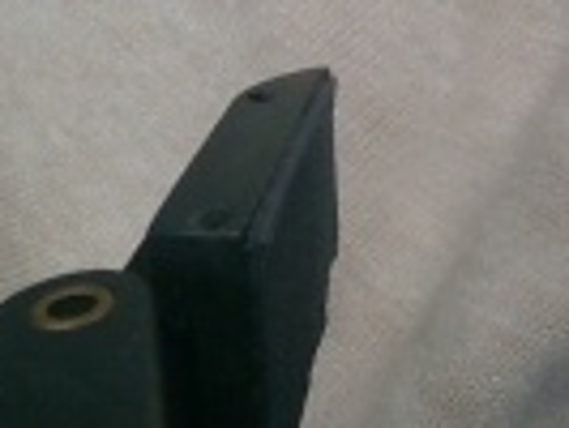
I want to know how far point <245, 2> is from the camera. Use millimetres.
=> 162 millimetres
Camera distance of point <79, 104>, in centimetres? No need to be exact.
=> 17 centimetres
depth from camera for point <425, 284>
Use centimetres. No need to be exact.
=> 14 centimetres
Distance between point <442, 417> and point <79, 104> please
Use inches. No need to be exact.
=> 3 inches
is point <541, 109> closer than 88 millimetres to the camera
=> no
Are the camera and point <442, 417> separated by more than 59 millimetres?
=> yes
